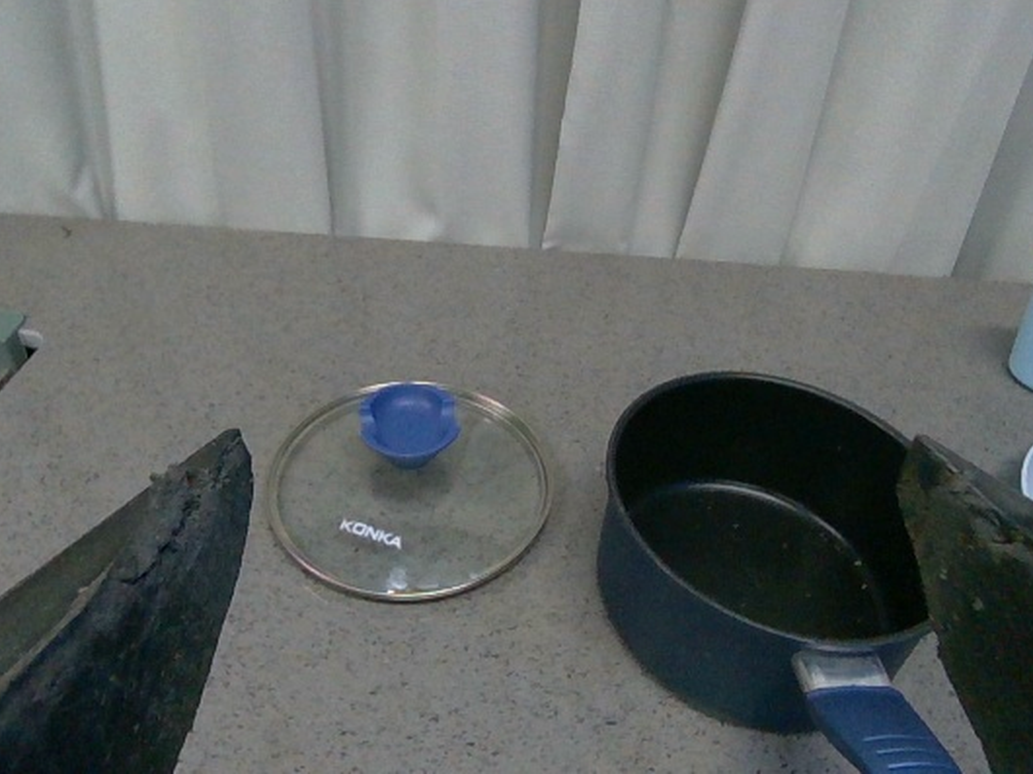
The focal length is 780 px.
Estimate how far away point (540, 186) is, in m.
0.698
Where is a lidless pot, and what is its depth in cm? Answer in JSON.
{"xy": [677, 609], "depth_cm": 33.5}
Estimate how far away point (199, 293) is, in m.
0.635
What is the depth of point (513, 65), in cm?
62.5
